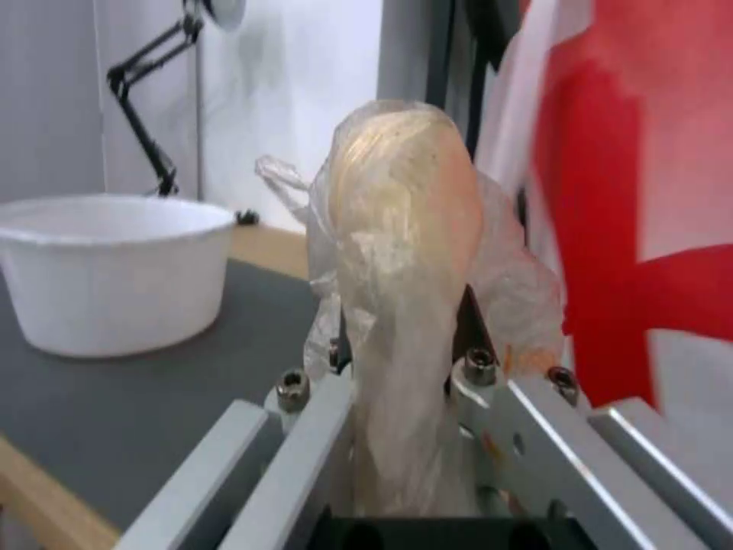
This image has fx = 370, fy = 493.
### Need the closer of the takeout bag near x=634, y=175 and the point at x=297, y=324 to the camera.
That's the takeout bag near x=634, y=175.

